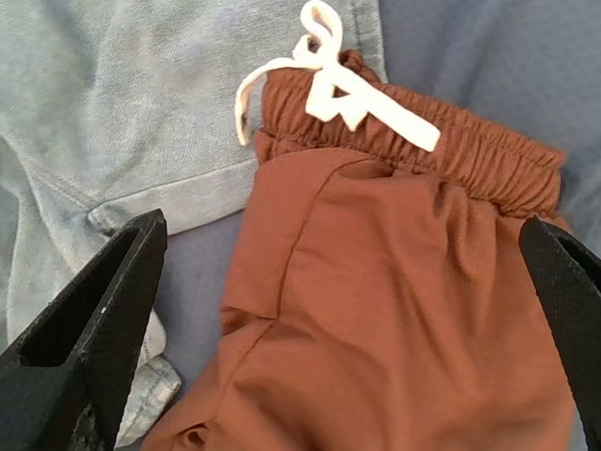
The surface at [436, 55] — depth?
0.284 m
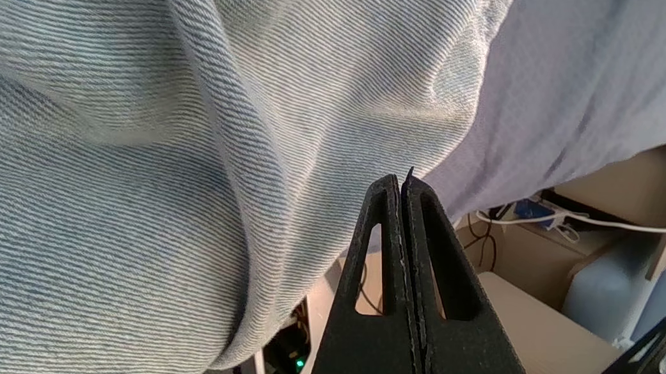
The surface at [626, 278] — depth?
1.052 m
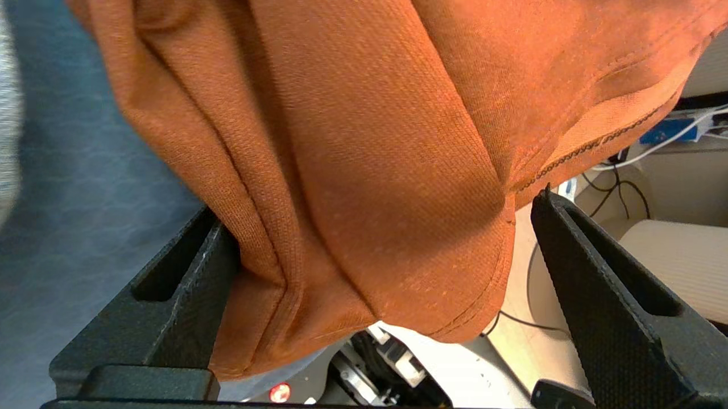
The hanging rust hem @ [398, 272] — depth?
0.112 m
